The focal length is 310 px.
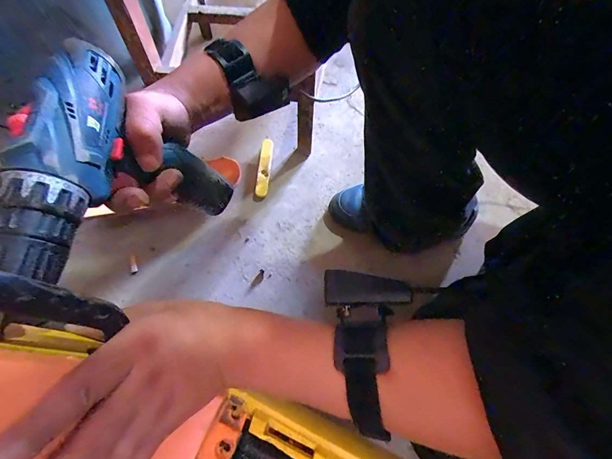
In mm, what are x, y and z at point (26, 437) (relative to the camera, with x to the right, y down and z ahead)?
(-132, 98, 145)

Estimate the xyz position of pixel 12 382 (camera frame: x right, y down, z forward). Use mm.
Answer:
(-141, 73, 147)

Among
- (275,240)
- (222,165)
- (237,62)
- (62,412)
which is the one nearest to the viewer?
(62,412)

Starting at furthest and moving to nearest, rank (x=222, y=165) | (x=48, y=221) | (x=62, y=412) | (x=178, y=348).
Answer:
(x=222, y=165)
(x=178, y=348)
(x=48, y=221)
(x=62, y=412)

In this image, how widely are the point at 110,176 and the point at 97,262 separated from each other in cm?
43.1

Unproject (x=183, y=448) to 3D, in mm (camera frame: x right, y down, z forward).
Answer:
(-93, 166, 231)

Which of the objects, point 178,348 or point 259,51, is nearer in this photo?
point 178,348

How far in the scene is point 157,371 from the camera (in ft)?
0.629

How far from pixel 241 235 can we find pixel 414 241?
1.088 ft

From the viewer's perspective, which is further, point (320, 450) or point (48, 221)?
point (320, 450)

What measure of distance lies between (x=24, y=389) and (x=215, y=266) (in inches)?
17.62

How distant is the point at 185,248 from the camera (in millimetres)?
617

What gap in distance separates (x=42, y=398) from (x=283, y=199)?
1.754 ft

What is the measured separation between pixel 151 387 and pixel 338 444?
155mm

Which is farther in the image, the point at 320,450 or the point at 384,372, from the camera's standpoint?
the point at 320,450

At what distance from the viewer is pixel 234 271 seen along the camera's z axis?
0.587 m

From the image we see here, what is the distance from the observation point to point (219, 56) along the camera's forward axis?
0.315m

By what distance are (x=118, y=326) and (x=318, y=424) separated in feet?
0.573

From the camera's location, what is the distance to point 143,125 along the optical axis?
23.5cm

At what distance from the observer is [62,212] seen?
0.185m

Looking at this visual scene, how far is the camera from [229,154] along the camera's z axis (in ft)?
2.191

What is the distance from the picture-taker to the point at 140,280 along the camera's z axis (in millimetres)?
570

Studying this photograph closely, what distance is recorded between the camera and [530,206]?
0.627 meters
